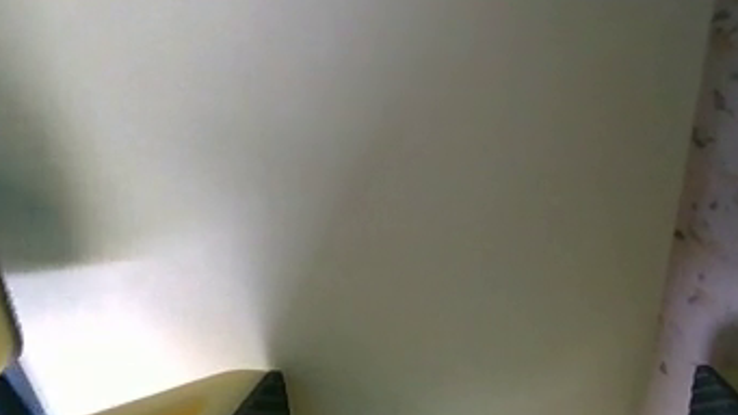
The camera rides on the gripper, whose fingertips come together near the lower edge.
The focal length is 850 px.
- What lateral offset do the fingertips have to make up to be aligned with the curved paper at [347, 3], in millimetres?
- left 13 millimetres
